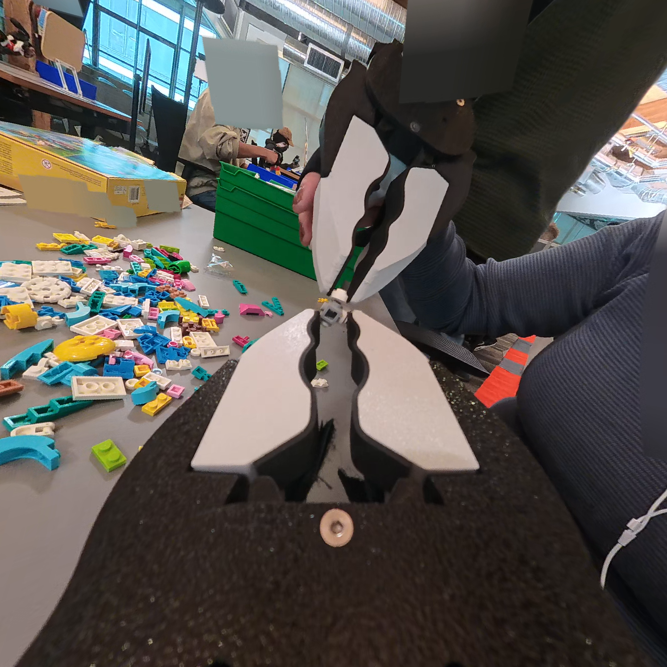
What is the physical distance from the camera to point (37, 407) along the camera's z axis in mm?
143

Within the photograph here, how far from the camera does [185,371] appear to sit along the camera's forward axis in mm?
214

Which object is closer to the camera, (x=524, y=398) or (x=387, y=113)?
(x=387, y=113)

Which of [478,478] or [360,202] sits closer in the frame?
[478,478]

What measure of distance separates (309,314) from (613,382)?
0.270m

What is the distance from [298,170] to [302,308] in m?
2.820

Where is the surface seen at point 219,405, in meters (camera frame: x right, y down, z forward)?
(-0.032, 0.020, 0.078)

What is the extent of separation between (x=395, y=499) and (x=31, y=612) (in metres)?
0.133

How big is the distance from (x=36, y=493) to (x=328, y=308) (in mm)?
149

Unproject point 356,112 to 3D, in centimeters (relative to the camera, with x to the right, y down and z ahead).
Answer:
(1.2, -11.6, 14.6)

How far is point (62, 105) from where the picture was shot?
182.1cm

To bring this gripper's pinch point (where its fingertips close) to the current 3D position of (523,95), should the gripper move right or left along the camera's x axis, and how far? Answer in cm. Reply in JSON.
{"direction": "right", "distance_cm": 34.7}

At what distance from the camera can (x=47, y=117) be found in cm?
241.3

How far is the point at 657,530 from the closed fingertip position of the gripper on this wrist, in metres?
0.257

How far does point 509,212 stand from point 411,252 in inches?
24.53

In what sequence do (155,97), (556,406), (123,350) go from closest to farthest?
(123,350) → (556,406) → (155,97)

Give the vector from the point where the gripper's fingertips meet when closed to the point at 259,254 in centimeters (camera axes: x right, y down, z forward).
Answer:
(-14.3, -14.4, 39.5)

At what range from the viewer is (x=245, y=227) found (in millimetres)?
515

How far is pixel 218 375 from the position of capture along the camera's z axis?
0.088 metres

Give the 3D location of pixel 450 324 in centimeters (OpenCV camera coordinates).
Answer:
(16.2, -1.3, 38.9)

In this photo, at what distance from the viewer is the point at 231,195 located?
0.490m

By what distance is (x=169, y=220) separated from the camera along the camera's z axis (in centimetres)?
51.5

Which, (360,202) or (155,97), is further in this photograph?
(155,97)

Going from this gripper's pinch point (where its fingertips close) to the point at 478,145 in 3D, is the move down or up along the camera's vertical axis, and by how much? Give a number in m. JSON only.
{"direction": "up", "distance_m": 0.379}

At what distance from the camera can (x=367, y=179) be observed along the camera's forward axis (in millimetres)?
144

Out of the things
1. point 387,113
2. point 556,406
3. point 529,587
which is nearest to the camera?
point 529,587

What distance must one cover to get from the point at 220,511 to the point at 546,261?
0.413 meters
